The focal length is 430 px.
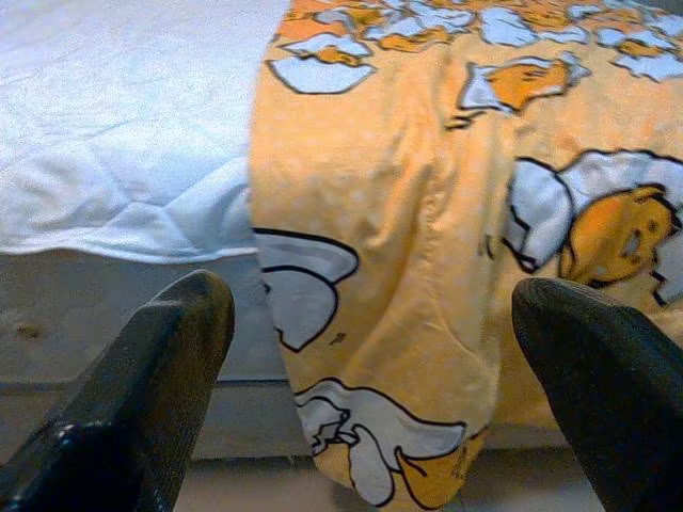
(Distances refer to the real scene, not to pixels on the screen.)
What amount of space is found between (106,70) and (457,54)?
486mm

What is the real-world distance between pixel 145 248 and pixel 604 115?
1.681 feet

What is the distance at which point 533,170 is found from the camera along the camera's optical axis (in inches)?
17.26

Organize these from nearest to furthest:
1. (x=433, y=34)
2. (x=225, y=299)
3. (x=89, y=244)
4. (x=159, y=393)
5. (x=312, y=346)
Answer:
(x=159, y=393) → (x=225, y=299) → (x=89, y=244) → (x=312, y=346) → (x=433, y=34)

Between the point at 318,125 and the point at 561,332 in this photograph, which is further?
the point at 318,125

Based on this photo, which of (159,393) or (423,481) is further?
(423,481)

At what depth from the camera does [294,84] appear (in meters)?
0.527

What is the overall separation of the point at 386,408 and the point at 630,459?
0.455 meters

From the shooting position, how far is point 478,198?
0.426 metres

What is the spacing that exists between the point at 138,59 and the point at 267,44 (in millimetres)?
191

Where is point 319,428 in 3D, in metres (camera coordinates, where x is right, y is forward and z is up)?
(-0.029, 0.565, -0.230)

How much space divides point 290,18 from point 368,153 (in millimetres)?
498

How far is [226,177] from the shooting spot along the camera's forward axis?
0.437 m

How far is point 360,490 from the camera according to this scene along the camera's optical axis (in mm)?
556

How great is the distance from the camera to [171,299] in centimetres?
8.0

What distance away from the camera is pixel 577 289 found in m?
0.084

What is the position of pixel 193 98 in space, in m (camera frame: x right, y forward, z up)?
(-0.180, 0.526, 0.188)

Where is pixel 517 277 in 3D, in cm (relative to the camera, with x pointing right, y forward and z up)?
(18.4, 45.3, -2.7)

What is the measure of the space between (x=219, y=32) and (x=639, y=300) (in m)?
0.736

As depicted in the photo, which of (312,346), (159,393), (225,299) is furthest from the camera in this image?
(312,346)

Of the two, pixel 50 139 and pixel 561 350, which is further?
pixel 50 139

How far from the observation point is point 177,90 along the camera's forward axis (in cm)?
54.3

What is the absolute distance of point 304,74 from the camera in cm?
55.8
